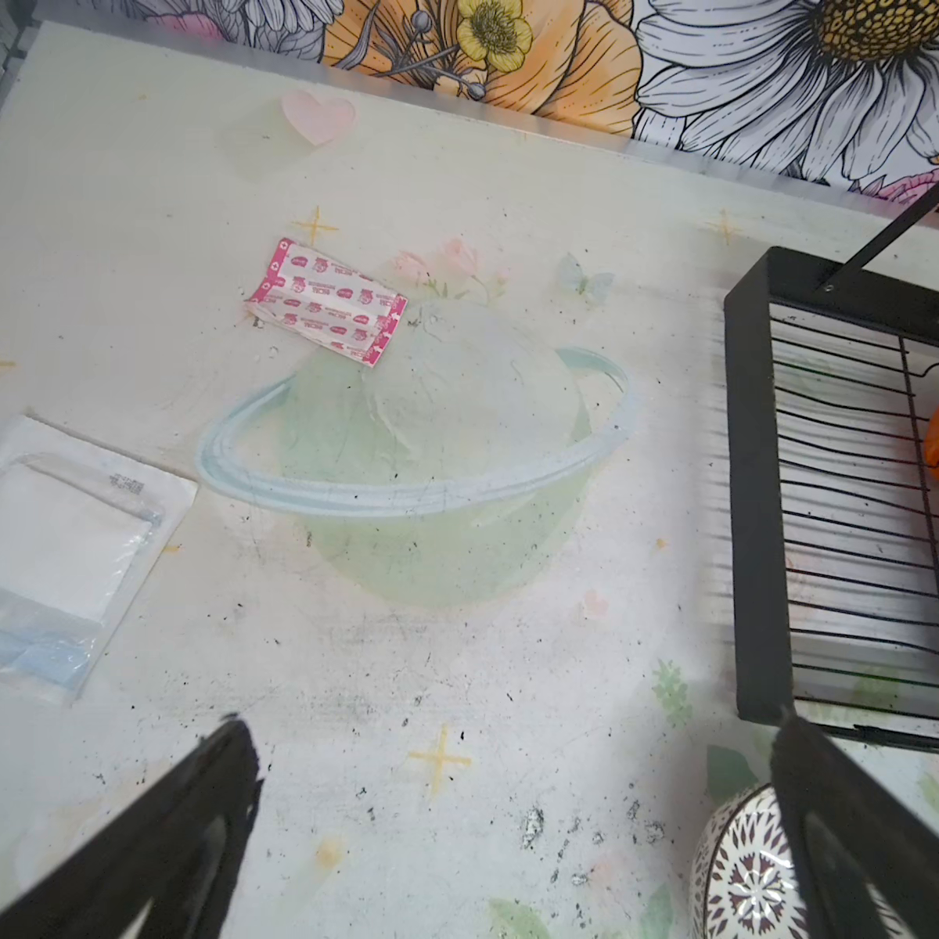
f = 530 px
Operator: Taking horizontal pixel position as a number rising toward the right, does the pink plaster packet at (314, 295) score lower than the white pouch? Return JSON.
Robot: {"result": "no"}
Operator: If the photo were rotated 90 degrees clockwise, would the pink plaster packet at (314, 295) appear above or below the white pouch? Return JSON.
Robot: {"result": "below"}
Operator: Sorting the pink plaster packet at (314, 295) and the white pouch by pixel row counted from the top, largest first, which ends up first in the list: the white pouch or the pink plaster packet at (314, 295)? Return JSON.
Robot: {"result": "the white pouch"}
